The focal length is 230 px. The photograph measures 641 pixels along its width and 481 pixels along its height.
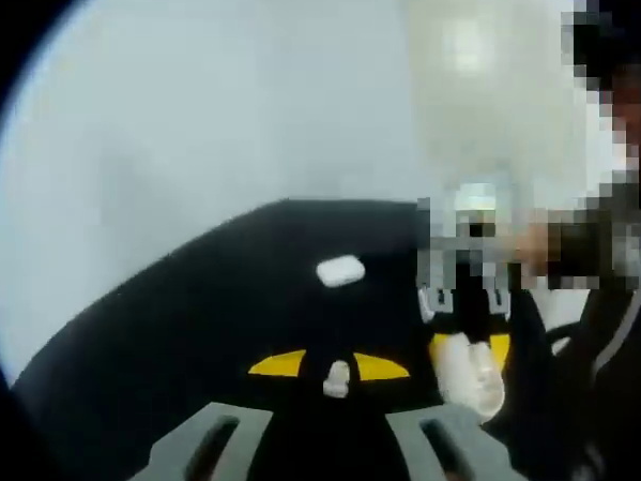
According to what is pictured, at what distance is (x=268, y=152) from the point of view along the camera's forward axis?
2.359 feet

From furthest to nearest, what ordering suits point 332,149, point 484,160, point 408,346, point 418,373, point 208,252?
point 332,149 → point 484,160 → point 208,252 → point 408,346 → point 418,373

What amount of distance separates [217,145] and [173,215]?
0.226 meters

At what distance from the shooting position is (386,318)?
0.213 metres

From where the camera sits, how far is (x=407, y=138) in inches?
22.69

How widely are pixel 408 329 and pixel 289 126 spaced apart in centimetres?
70.6

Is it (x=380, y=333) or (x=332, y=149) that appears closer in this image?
(x=380, y=333)

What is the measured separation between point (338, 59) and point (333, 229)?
1.770 ft

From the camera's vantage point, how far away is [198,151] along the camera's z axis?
482mm

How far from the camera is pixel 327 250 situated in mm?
376

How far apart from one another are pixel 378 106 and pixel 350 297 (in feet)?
1.864

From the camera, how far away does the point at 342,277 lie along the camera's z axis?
280mm

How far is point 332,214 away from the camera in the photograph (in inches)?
22.01

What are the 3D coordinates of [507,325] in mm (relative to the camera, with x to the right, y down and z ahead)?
(164, 73, 137)

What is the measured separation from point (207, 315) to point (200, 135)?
1.513 feet

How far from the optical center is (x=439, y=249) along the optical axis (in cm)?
18.3

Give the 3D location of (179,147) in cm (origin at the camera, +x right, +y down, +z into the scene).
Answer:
(-33.6, -22.2, 42.7)

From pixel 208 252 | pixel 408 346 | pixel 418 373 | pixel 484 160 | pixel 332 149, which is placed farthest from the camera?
pixel 332 149

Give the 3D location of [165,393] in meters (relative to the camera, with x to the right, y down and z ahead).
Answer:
(-0.143, 0.135, 0.132)

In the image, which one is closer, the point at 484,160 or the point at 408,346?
the point at 408,346

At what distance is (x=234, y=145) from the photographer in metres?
0.588

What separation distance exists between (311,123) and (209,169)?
1.145ft

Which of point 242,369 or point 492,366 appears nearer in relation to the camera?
point 492,366
